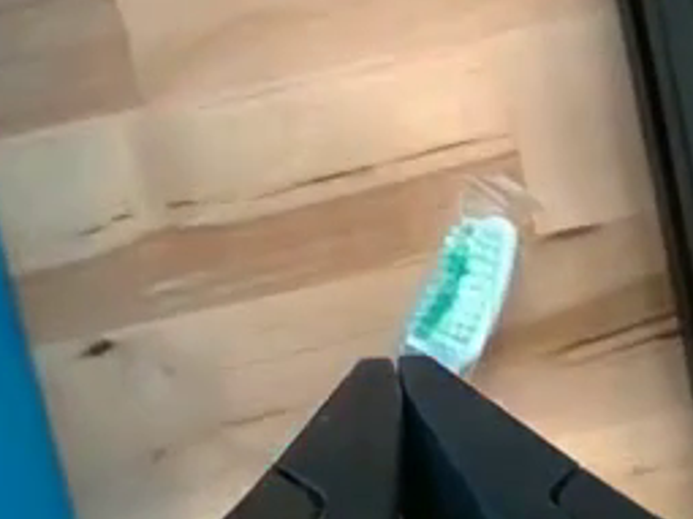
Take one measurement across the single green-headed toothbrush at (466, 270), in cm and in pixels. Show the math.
True span ≈ 1.6 cm
Endpoints: (437, 258), (509, 290)
Span in the image = √((509 - 437)² + (290 - 258)²) = 79 px
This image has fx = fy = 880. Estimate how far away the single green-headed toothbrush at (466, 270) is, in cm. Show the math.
Depth = focal length × true span / span in the image = 880 × 1.6 / 79 = 17.8 cm
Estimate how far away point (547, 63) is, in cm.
17.9
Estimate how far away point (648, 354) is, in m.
0.184
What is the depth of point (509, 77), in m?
0.179
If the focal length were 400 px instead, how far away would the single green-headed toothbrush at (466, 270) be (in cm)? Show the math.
Depth = focal length × true span / span in the image = 400 × 1.6 / 79 = 8.1 cm
